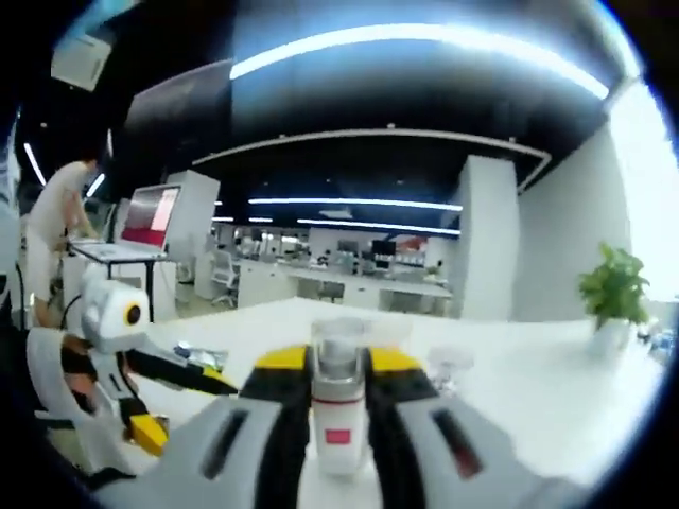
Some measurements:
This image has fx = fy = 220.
<question>Determine whether the bottle at column 336, row 408 is positioned at a distance of less than 1.7 inches from the camera. Write 1 for yes and 0 for no.</question>
<answer>0</answer>
<question>Determine whether point column 323, row 392 is positioned at a distance of less than 9.3 inches from the camera. Write 1 for yes and 0 for no.</question>
<answer>1</answer>
<question>Determine whether point column 501, row 178 is positioned at a distance of less than 64 inches from the camera. Write 1 for yes and 0 for no.</question>
<answer>0</answer>
<question>Determine whether point column 319, row 410 is positioned at a distance of less than 2 inches from the camera. Write 1 for yes and 0 for no.</question>
<answer>0</answer>
<question>Determine whether point column 469, row 383 is positioned at a distance of less than 6 inches from the camera. Write 1 for yes and 0 for no.</question>
<answer>0</answer>
<question>Determine whether point column 468, row 127 is positioned at a distance of less than 40 inches from the camera. Write 1 for yes and 0 for no.</question>
<answer>0</answer>
<question>How much distance separates the camera from point column 357, row 336, in inches? Roughly is fine.</question>
<answer>4 inches</answer>
<question>Taking depth into account, what's the distance between point column 319, row 410 and point column 468, row 127, in inches? Roughly is fine.</question>
<answer>124 inches</answer>
